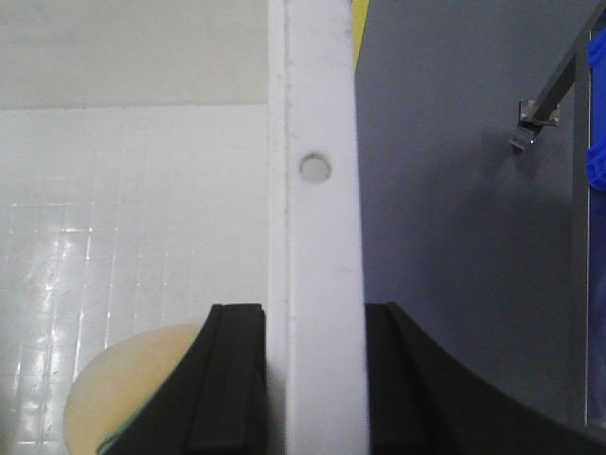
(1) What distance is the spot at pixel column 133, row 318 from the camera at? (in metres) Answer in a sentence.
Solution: From the viewpoint of this photo, the spot at pixel column 133, row 318 is 0.308 m away.
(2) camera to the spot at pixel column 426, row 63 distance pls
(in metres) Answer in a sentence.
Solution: From the viewpoint of this photo, the spot at pixel column 426, row 63 is 1.342 m away.
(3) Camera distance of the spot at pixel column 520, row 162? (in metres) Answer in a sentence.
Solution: The estimated depth of the spot at pixel column 520, row 162 from the camera is 1.301 m.
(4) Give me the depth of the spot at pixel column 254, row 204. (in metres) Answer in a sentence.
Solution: The depth of the spot at pixel column 254, row 204 is 0.322 m.
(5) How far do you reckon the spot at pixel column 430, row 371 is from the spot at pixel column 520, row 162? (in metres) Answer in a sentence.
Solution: The real-world distance between the spot at pixel column 430, row 371 and the spot at pixel column 520, row 162 is approximately 1.358 m.
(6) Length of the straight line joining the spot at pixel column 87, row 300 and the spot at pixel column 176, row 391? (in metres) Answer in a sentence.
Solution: In the real scene, the spot at pixel column 87, row 300 and the spot at pixel column 176, row 391 are separated by 0.259 m, point to point.
